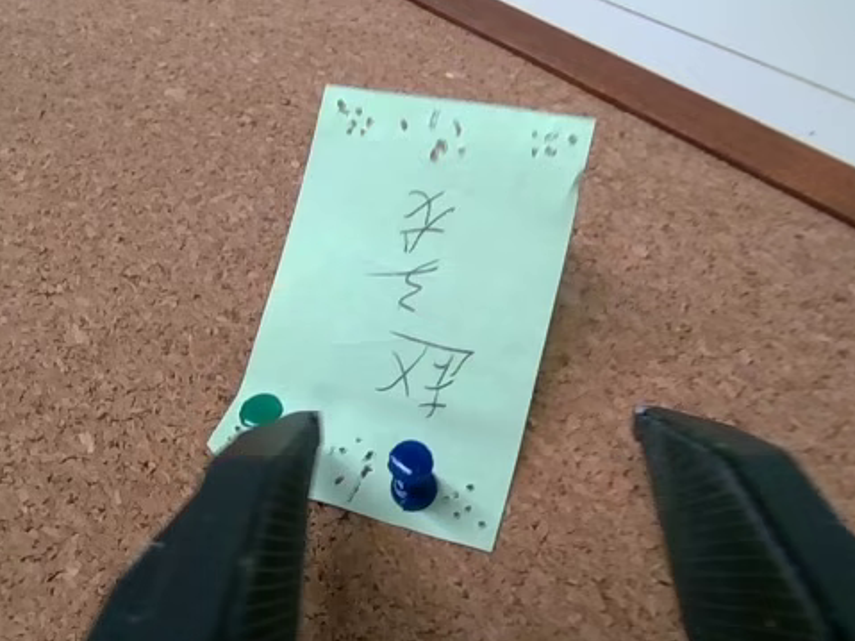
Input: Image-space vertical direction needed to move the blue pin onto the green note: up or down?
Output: up
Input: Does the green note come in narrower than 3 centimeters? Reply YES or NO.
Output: NO
